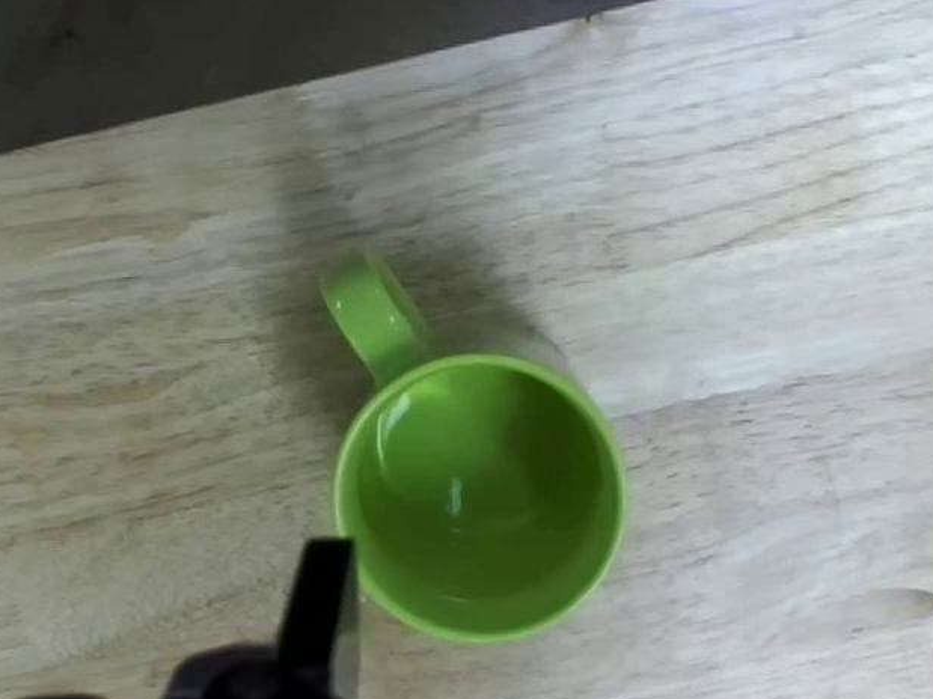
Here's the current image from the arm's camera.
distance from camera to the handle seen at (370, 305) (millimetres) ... 321
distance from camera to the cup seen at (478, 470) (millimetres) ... 399
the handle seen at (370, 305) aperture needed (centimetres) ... 2.4
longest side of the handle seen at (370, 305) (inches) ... 1.5
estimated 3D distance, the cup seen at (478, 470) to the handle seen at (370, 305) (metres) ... 0.099
